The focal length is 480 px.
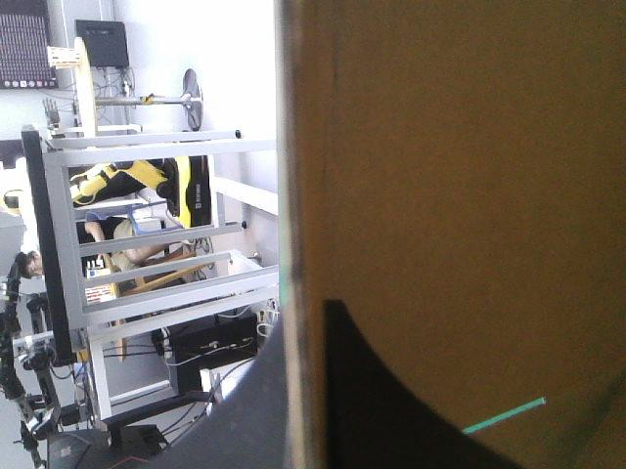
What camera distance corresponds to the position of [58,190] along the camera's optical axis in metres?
2.367

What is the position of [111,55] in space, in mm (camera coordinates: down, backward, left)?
(-1617, -5066, 2044)

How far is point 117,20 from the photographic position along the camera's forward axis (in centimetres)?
517.5

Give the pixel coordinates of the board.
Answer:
(461, 176)

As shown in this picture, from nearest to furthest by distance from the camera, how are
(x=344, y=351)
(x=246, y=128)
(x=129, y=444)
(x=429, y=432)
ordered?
(x=429, y=432) < (x=344, y=351) < (x=129, y=444) < (x=246, y=128)

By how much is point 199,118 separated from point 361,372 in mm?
3957

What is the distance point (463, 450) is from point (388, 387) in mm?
19

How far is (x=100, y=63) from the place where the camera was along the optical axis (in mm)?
5031

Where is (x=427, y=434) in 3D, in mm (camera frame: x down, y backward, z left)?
(30, -65, -16)

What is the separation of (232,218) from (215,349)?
1.027 meters

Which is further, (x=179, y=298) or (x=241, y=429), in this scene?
(x=179, y=298)

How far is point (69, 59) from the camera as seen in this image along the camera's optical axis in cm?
407.4

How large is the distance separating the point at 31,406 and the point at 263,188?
6.781 feet

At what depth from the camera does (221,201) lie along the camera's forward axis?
387.8cm

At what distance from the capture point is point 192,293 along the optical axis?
3055mm

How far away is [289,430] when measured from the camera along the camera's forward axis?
0.229ft

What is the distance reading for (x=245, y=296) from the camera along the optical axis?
129.98 inches

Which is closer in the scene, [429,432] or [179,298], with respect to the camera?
[429,432]
